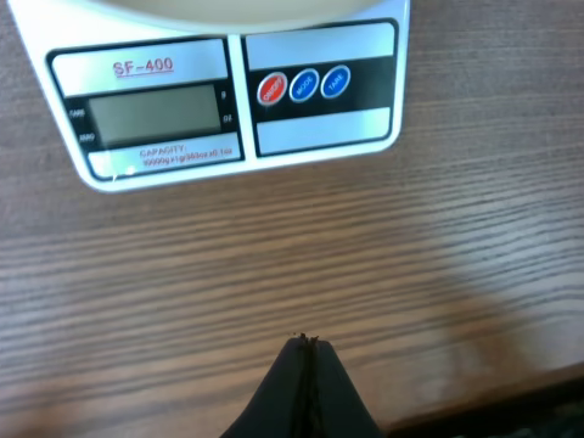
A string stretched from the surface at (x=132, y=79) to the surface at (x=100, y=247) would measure 9 centimeters.
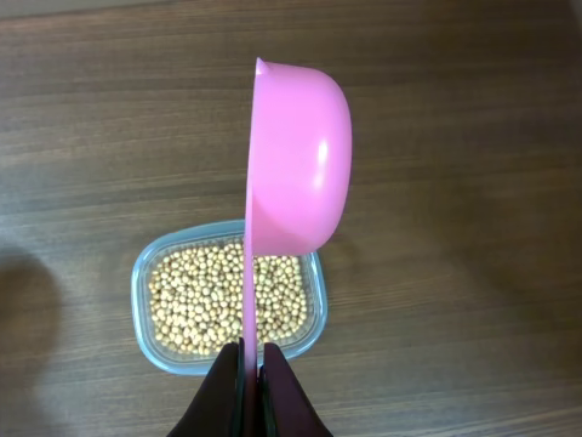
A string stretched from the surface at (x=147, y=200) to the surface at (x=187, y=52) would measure 18 centimeters.
